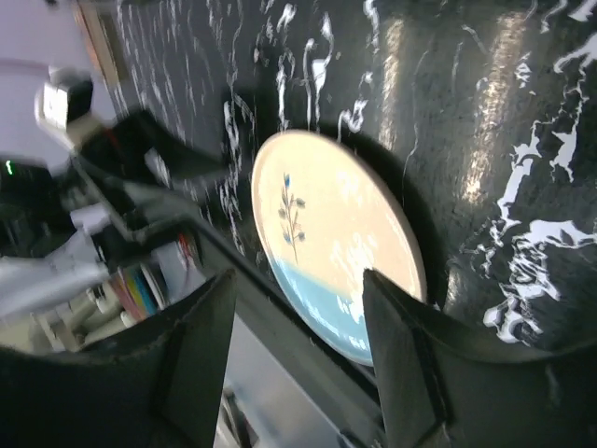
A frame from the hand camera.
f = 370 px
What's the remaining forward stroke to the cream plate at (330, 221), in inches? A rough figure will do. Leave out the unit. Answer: 4
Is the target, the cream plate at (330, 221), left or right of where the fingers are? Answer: right
